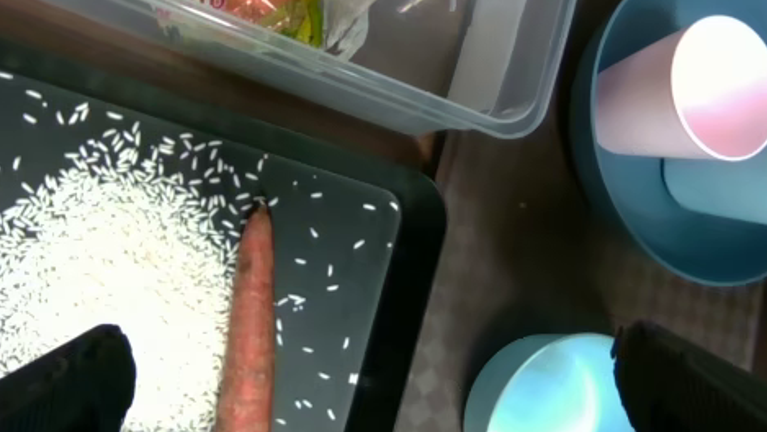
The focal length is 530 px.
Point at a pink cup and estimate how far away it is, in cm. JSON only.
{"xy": [717, 97], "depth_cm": 30.1}
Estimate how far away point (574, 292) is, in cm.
34.0
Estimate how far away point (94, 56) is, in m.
0.264
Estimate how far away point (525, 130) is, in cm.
22.8
